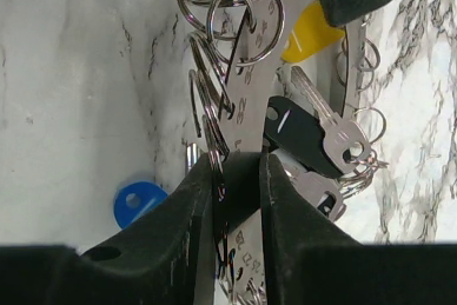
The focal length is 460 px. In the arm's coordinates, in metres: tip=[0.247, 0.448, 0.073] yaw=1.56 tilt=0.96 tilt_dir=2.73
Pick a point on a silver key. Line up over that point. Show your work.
Silver key: pixel (345, 140)
Going straight down, the gripper lands at: (180, 147)
Offset right in the image ≈ 0.068 m
Offset up in the image ≈ 0.001 m
Image right, in the arm's axes = (cos(yaw), sin(yaw)) = (cos(1.56), sin(1.56)) = (0.011, 1.000)
Image up, in the arm's axes = (-sin(yaw), cos(yaw)) = (-1.000, 0.011)
Move = offset right × image right + offset up × image up = 0.068 × (0.011, 1.000) + 0.001 × (-1.000, 0.011) = (0.000, 0.068) m
Target = tip + move = (0.247, 0.448) + (0.000, 0.068) = (0.247, 0.516) m
Length of the move = √(0.000² + 0.068²) = 0.068 m
Lined up to begin with (within 0.02 m)? 0.068 ≥ 0.02, so no
